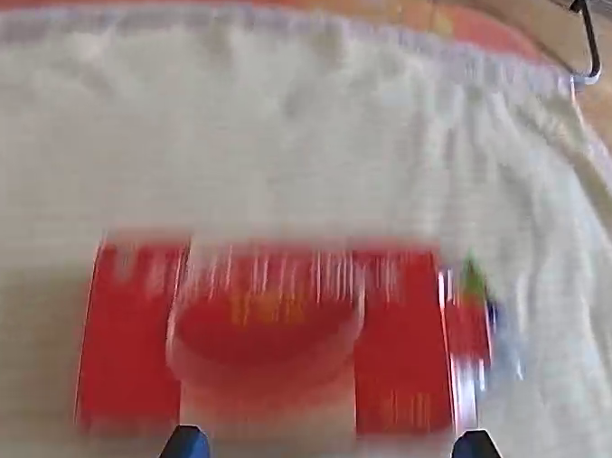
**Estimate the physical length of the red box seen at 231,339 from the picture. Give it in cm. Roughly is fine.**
I make the red box seen at 231,339 about 15 centimetres.

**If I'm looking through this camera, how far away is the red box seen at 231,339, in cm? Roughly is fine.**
Roughly 19 centimetres from the viewpoint.

